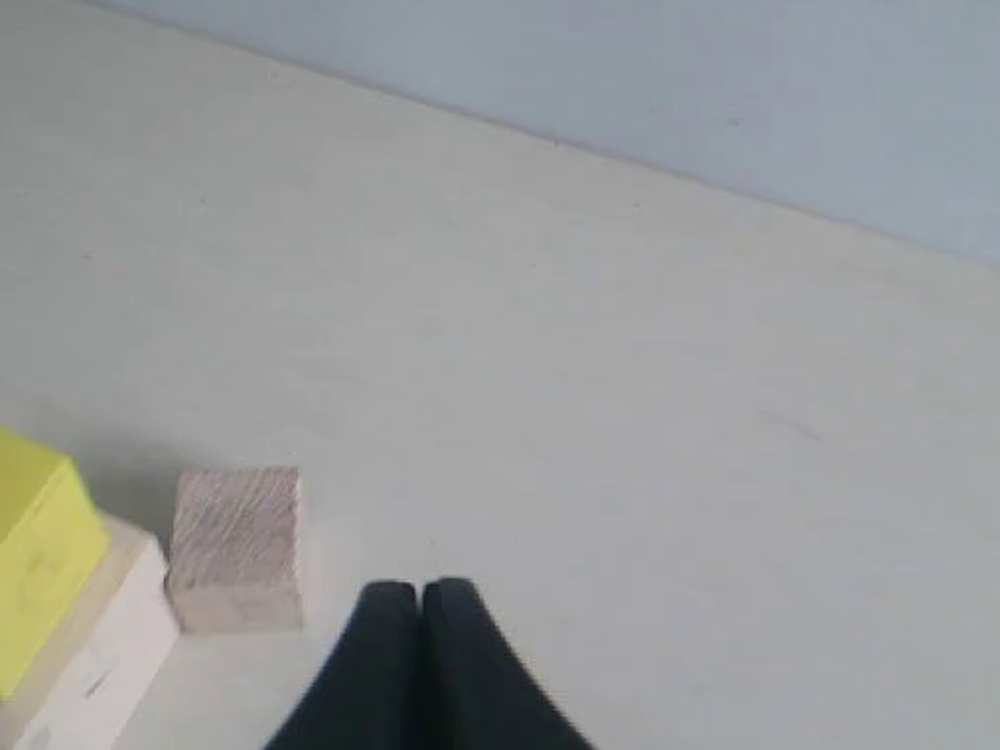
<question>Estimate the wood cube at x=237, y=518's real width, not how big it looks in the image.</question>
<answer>Around 5.0 centimetres.</answer>
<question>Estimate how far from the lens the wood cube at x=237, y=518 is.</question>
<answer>Around 39.1 centimetres.</answer>
